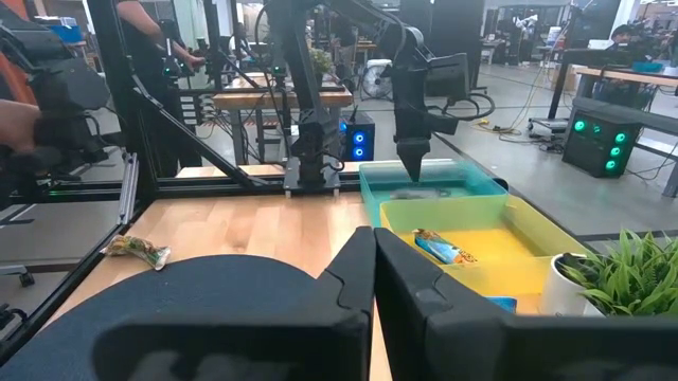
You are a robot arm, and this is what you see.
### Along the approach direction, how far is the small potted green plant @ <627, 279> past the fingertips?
I'd say 173 mm.

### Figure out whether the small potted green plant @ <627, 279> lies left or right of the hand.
The answer is right.

